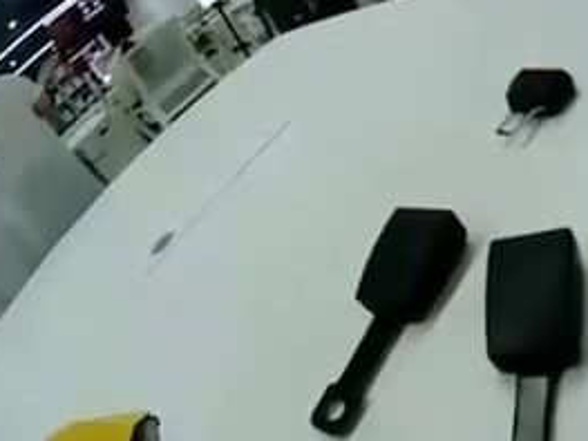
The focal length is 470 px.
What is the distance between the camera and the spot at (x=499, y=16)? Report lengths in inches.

21.4 in

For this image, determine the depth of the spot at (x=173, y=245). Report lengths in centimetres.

58.6 cm

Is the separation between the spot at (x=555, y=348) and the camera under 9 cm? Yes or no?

No

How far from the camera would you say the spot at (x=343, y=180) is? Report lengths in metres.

0.456 m

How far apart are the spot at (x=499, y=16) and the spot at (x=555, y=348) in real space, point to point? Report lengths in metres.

0.508 m

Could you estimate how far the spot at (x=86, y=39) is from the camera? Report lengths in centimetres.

470.3 cm

